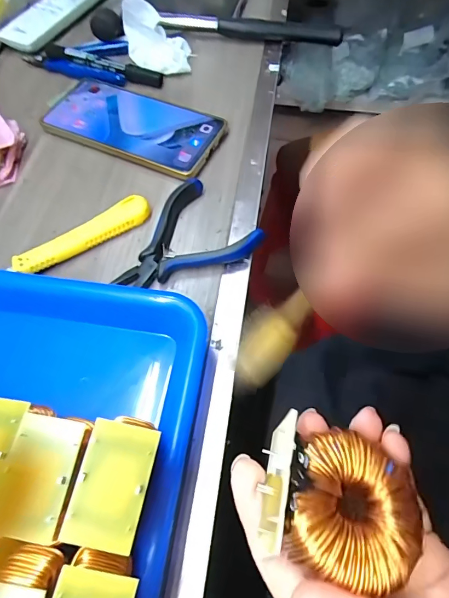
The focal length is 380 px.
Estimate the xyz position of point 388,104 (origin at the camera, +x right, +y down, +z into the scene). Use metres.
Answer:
(0.541, -0.642, 1.268)

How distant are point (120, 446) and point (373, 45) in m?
1.465

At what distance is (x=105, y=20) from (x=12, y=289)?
326 mm

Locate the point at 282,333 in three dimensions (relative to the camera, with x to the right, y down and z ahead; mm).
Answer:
(25, 15, 169)

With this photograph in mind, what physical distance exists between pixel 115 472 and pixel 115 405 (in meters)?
0.083

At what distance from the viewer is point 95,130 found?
1.148 feet

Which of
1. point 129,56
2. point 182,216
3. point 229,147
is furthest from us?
point 129,56

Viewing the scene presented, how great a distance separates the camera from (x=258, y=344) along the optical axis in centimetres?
17.0

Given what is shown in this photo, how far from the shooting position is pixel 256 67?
1.339ft

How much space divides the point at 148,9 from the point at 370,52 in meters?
1.098

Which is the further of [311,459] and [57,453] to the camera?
[57,453]

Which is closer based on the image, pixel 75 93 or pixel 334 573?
pixel 334 573

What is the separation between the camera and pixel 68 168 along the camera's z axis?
1.151 feet

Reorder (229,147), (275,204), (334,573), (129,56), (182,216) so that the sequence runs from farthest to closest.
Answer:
(275,204)
(129,56)
(229,147)
(182,216)
(334,573)

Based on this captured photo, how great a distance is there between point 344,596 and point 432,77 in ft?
4.626

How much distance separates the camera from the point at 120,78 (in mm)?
395

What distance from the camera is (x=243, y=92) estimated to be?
1.305ft

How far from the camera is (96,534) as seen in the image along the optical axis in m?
0.161

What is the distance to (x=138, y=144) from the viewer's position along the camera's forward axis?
1.118ft

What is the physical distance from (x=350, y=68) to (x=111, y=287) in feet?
4.153

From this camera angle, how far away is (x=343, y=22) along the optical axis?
4.265ft

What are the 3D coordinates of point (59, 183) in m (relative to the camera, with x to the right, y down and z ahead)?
(-0.148, -0.104, 0.345)

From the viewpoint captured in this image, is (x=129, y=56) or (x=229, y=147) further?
(x=129, y=56)
